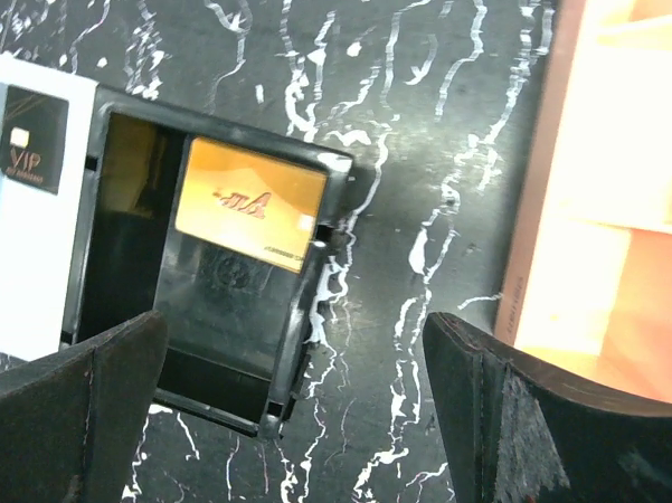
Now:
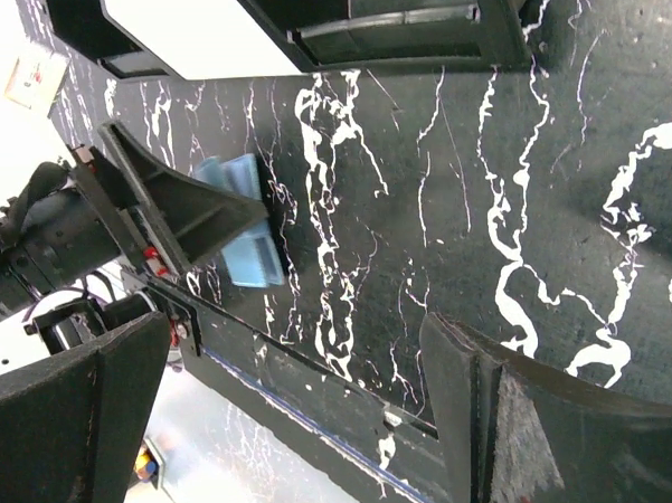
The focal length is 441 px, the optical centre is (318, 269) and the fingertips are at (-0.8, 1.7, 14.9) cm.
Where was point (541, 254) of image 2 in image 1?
out of view
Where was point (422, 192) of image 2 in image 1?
[230, 463]
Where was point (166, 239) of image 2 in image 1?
out of view
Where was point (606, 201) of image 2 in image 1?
[355, 485]
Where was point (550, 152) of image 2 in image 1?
[324, 453]
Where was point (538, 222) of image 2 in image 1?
[315, 494]
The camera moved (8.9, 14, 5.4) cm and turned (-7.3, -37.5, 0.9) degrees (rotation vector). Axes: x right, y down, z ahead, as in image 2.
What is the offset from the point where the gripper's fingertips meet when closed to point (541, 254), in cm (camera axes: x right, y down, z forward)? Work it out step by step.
In image 1: out of view, so can't triangulate
Depth ≈ 21.1 cm
Right of the camera = (x - centre x) * depth / focal length = (541 - 318) * 21.1 / 441 = 10.7 cm
Down from the camera = (y - centre y) * depth / focal length = (254 - 269) * 21.1 / 441 = -0.7 cm
Offset = (right, down, depth) - fingertips = (10.7, -0.7, 21.1) - (-0.8, 1.7, 14.9) = (11.5, -2.4, 6.2) cm
If I closed now, would that point be between the fingertips? no
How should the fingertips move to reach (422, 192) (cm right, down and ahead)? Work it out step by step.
In image 1: (230, 463)
Lens distortion: small
Without the rotation = (230, 463) rotated by (7.3, 37.5, -0.9) degrees = (535, 411)
Parallax in y = 411 - 192 = 219 px
Pixels from centre = 411 - 269 = 142 px
Depth = (focal length * move down - pixels from centre * move ahead) / parallax = (441 * 14 - 142 * 5.4) / 219 = (6174 - 766.8) / 219 = 5407.2 / 219 = 24.7 cm
Right of the camera = (x - centre x) * depth / focal length = (422 - 318) * 24.7 / 441 = 5.8 cm
Down from the camera = (y - centre y) * depth / focal length = (192 - 269) * 24.7 / 441 = -4.3 cm
Offset = (right, down, depth) - fingertips = (5.8, -4.3, 24.7) - (-0.8, 1.7, 14.9) = (6.6, -6.0, 9.8) cm
If I closed now, would that point be between the fingertips? no
